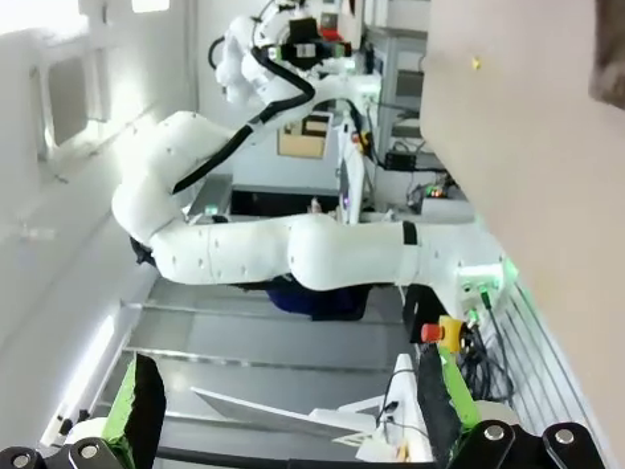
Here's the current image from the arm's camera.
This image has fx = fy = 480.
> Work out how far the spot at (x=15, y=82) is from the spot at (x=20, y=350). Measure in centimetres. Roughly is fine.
147 centimetres
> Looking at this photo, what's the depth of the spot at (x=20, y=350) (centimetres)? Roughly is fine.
230 centimetres
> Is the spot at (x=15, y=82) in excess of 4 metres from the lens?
no
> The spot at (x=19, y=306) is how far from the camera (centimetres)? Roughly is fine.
228 centimetres
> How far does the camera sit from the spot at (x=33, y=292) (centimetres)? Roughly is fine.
243 centimetres
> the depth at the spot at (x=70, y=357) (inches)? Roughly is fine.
113 inches
